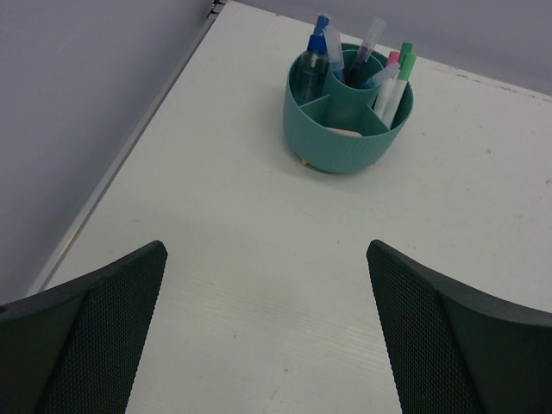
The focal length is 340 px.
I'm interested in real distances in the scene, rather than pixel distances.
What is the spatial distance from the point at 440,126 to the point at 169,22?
437 mm

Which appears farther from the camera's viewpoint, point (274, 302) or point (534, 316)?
point (274, 302)

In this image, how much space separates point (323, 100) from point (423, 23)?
32.6cm

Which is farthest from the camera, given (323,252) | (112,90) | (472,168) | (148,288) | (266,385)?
(472,168)

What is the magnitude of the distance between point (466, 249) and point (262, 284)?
0.257 meters

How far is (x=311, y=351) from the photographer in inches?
13.65

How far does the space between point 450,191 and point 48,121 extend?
0.487m

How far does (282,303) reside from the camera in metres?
0.366

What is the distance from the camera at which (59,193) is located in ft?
1.283

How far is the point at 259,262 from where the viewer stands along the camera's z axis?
1.257 ft

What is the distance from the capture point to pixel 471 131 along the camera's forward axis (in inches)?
19.84

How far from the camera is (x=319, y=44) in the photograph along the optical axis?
0.388 m

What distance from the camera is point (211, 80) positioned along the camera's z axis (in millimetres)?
499

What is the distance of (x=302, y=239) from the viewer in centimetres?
40.1

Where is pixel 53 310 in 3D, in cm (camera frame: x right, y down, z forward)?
(-5.3, 2.3, 7.7)

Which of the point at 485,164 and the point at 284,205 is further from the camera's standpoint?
the point at 485,164

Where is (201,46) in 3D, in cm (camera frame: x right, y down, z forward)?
(-12.7, -25.9, 52.9)

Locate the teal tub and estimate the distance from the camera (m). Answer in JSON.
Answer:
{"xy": [345, 147], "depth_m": 0.376}
